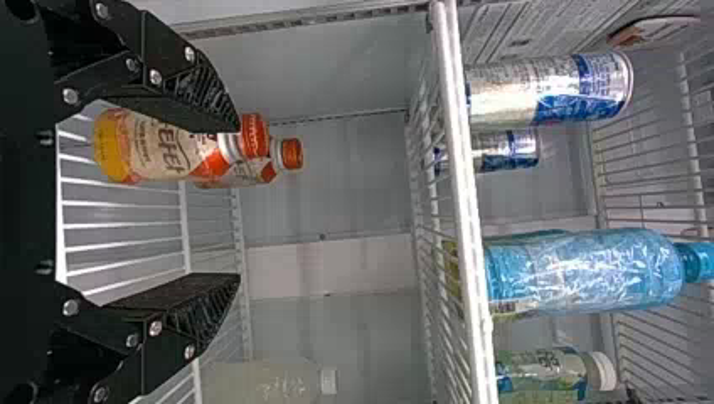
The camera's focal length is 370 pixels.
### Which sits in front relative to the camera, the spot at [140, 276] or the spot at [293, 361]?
Of the two, the spot at [140, 276] and the spot at [293, 361], the one nearest the camera is the spot at [140, 276].

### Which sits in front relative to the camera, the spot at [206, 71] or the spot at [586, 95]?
Of the two, the spot at [206, 71] and the spot at [586, 95], the one nearest the camera is the spot at [206, 71].

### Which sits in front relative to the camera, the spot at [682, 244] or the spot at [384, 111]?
Of the two, the spot at [682, 244] and the spot at [384, 111], the one nearest the camera is the spot at [682, 244].

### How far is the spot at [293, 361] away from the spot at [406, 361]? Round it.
The vector from the spot at [293, 361] to the spot at [406, 361] has a length of 21 cm.

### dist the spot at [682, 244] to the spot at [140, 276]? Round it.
The distance from the spot at [682, 244] to the spot at [140, 276] is 48 cm.

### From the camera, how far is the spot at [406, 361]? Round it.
Seen from the camera, the spot at [406, 361] lies at a depth of 57 cm.

